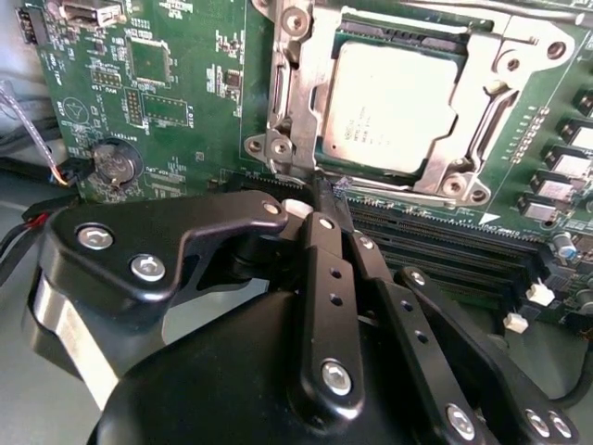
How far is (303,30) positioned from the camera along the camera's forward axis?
0.119 meters

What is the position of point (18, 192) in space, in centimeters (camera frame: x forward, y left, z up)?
(21.0, 16.1, 1.6)

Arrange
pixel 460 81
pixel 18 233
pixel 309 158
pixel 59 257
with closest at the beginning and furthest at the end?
pixel 59 257 < pixel 460 81 < pixel 309 158 < pixel 18 233

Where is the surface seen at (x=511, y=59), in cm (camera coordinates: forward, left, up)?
(11.2, -6.7, 5.0)

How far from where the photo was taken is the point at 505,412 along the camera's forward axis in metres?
0.080

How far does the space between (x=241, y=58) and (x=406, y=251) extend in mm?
110

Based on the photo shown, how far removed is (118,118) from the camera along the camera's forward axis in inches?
6.40

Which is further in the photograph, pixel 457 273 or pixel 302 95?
pixel 457 273

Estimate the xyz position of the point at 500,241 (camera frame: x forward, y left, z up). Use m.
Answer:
(0.156, -0.088, -0.009)

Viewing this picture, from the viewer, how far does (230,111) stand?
149 mm

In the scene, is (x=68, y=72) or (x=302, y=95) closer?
(x=302, y=95)

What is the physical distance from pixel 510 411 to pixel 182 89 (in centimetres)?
14.9

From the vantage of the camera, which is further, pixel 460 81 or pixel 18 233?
pixel 18 233

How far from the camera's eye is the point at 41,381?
0.440 feet

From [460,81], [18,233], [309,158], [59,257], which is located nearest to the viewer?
[59,257]

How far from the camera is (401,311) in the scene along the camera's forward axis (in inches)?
3.52

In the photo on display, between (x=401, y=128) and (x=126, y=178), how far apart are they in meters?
0.127

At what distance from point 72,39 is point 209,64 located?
0.057m

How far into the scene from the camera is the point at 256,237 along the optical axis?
0.346 ft

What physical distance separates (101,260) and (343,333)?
4.8 centimetres

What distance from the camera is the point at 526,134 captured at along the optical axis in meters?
0.130

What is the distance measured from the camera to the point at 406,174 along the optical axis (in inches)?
5.72

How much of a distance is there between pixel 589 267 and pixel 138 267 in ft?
0.599
